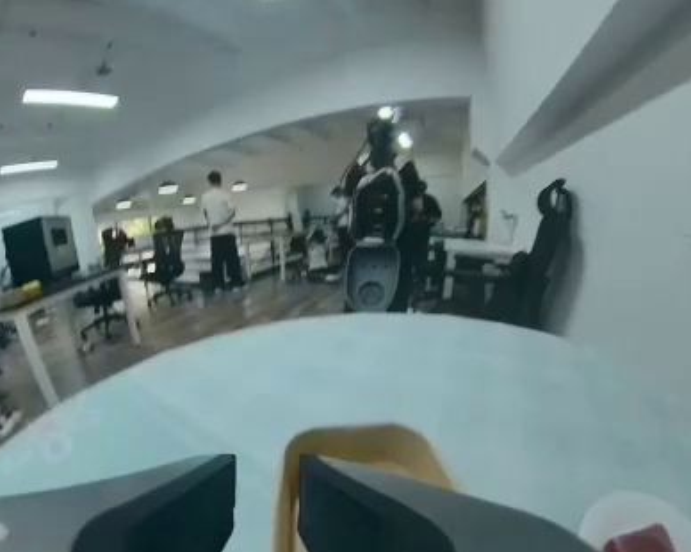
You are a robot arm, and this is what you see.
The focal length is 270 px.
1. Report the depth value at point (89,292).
Looks like 6.4 ft.
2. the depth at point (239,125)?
Maybe 11.3 ft.
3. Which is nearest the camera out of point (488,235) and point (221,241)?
Should be point (488,235).
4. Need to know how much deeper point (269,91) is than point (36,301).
Just about 7.7 ft.
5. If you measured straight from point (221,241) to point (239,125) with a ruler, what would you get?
About 5.5 ft, straight-line.
